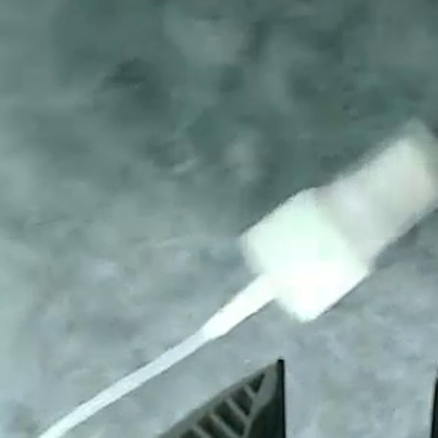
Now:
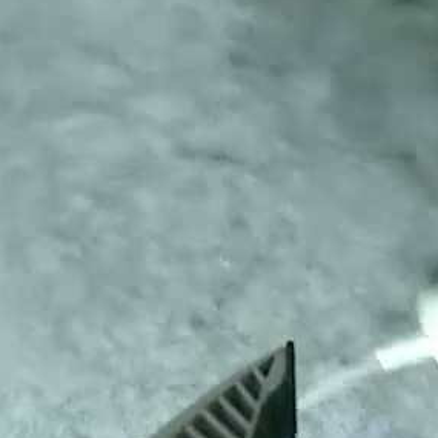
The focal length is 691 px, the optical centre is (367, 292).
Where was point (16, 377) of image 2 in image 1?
out of view
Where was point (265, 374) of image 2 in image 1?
on the gripper
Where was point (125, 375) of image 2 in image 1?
out of view
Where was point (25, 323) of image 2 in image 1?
out of view
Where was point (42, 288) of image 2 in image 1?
out of view
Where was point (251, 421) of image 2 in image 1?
on the gripper
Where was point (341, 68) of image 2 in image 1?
out of view
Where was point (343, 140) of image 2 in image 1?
out of view
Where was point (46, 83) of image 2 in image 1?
out of view
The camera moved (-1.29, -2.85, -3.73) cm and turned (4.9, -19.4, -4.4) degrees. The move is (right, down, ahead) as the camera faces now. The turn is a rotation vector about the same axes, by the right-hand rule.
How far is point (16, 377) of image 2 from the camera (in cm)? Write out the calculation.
In image 1: out of view, so can't triangulate
Estimated depth ≈ 22.9 cm
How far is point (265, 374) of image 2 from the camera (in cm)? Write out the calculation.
In image 1: it moves with the camera, so can't triangulate
Estimated depth ≈ 12.5 cm
